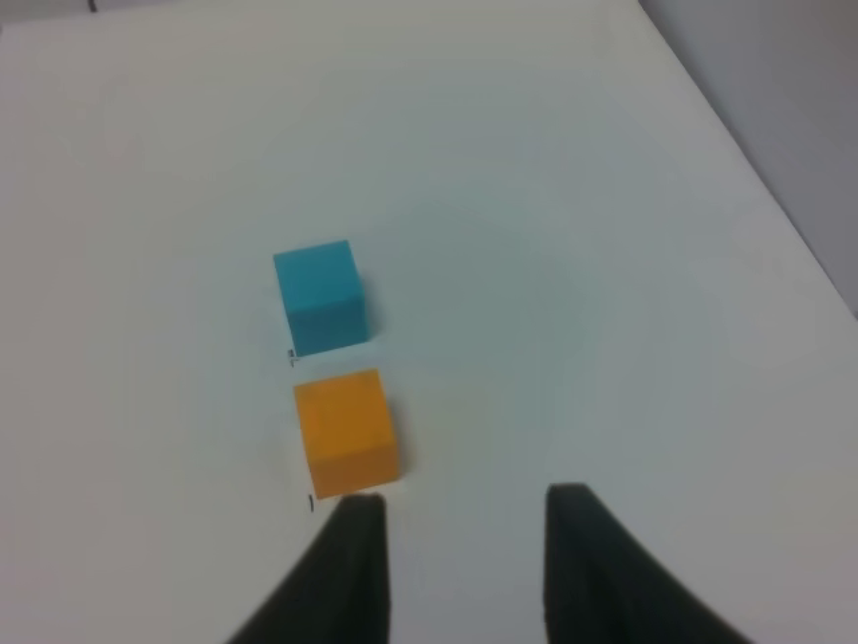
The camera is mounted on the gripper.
- how much further forward from the fingertips to the orange cube at [346, 432]
Answer in cm.
= 22.2
- With 50 cm more along my pointing direction, would I still be short of the blue cube at [321, 294]?
= no
- Is the blue cube at [321, 294] sitting left or right of the fingertips?
= left
- how far is the orange cube at [346, 432] off the gripper centerline, left or right in cm? Positive means right.
= -3.4
